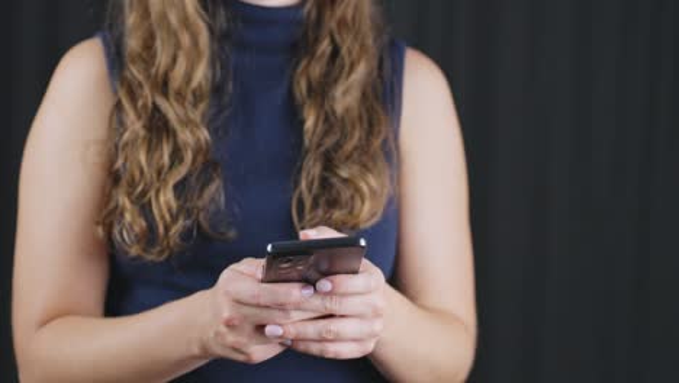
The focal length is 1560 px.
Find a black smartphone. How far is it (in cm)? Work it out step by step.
Location: (314, 258)
Opposite edges: (264, 266), (364, 251)
Size in pixels = sqrt((364 - 264)^2 + (266 - 251)^2) = 101 px
Actual size: about 7.6 cm
Depth = focal length * actual size / size in pixels = 1560 * 7.6 / 101 = 117.4 cm
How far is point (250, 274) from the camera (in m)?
1.221
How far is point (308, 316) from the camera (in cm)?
124.4
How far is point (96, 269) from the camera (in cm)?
141.5
